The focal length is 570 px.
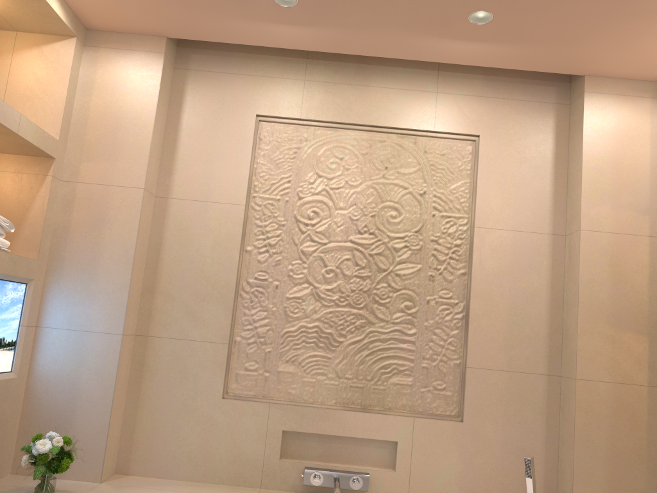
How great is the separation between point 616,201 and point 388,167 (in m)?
1.02

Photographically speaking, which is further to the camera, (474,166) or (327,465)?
(474,166)

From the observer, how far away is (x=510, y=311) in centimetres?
258

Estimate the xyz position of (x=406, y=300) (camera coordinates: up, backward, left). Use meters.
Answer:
(-0.25, -2.62, -0.36)

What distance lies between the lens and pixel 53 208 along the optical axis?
2470 millimetres

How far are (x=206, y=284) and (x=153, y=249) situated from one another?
0.97ft

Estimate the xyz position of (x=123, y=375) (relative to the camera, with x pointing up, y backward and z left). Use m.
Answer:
(-0.56, -2.46, 0.89)

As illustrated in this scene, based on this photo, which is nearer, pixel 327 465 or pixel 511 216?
pixel 327 465

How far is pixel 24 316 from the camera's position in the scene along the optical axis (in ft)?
7.64

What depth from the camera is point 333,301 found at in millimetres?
2613

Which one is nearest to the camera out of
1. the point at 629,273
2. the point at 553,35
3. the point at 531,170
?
the point at 553,35

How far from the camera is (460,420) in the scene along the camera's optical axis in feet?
8.27

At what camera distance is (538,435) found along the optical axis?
8.20 feet

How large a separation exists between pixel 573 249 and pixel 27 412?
8.02ft

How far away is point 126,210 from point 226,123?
625 millimetres

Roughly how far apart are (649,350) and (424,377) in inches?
37.5

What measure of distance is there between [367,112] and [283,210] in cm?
62

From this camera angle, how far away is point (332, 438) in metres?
2.53

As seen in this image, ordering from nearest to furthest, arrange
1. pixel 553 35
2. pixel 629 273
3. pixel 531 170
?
pixel 553 35
pixel 629 273
pixel 531 170

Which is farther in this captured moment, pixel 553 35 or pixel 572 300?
pixel 572 300

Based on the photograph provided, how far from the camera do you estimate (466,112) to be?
8.93ft

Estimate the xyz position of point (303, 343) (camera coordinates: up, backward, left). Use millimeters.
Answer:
(-441, -2583, 115)

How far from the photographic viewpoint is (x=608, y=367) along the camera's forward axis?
2.40m
